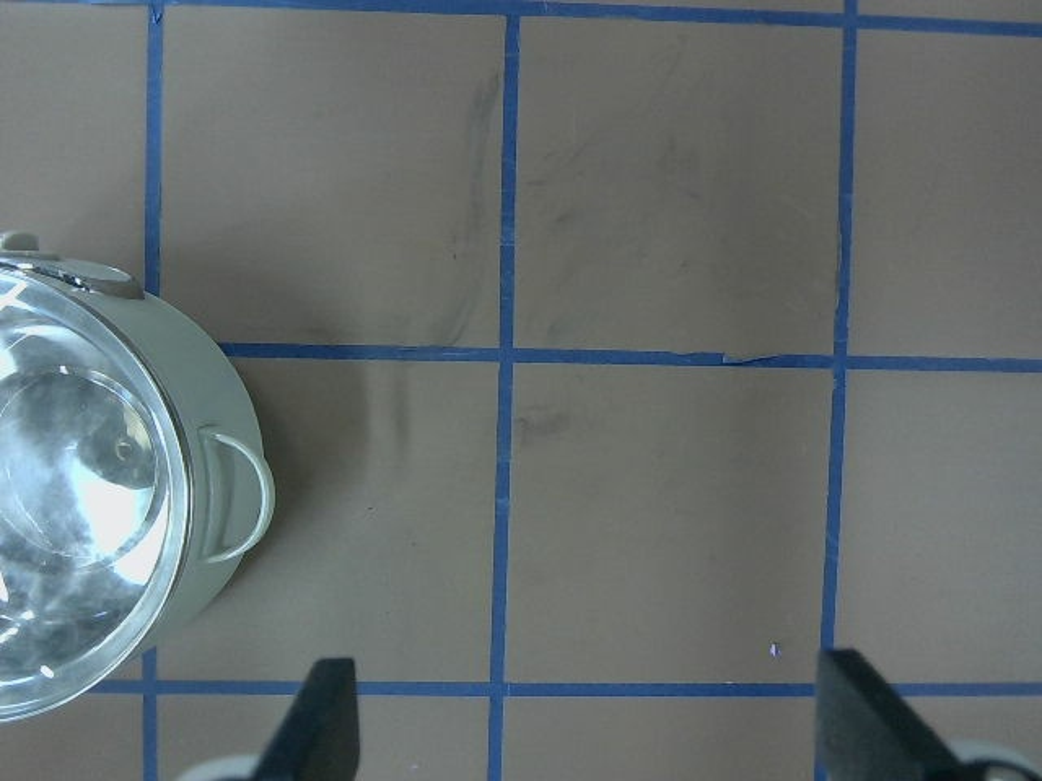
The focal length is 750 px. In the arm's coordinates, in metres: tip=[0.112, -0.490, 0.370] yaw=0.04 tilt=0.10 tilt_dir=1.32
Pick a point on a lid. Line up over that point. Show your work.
Lid: at (91, 459)
Spot straight below the gripper: (529, 475)
Offset right in the picture ≈ -0.273 m
Offset up in the picture ≈ 0.023 m
Picture right, in the arm's axes = (cos(yaw), sin(yaw)) = (cos(0.04), sin(0.04)) = (0.999, 0.040)
Picture up, in the arm's axes = (-sin(yaw), cos(yaw)) = (-0.040, 0.999)
Move = offset right * picture right + offset up * picture up = -0.273 * (0.999, 0.040) + 0.023 * (-0.040, 0.999) = (-0.274, 0.012) m
New position = tip + move = (0.112, -0.490) + (-0.274, 0.012) = (-0.162, -0.478) m
Distance to move = sqrt((-0.274)^2 + 0.012^2) = 0.274 m
Lined up to begin with (within 0.02 m)? 0.274 >= 0.02, so no
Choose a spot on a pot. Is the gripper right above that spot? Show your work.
Pot: at (139, 488)
Spot straight below the gripper: (529, 475)
Offset right in the picture ≈ -0.246 m
Offset up in the picture ≈ 0.004 m
Picture right, in the arm's axes = (cos(yaw), sin(yaw)) = (cos(0.04), sin(0.04)) = (0.999, 0.040)
Picture up, in the arm's axes = (-sin(yaw), cos(yaw)) = (-0.040, 0.999)
Move = offset right * picture right + offset up * picture up = -0.246 * (0.999, 0.040) + 0.004 * (-0.040, 0.999) = (-0.246, -0.006) m
New position = tip + move = (0.112, -0.490) + (-0.246, -0.006) = (-0.134, -0.496) m
Distance to move = sqrt((-0.246)^2 + (-0.006)^2) = 0.246 m
Lined up (within 0.02 m)? 0.246 >= 0.02, so no
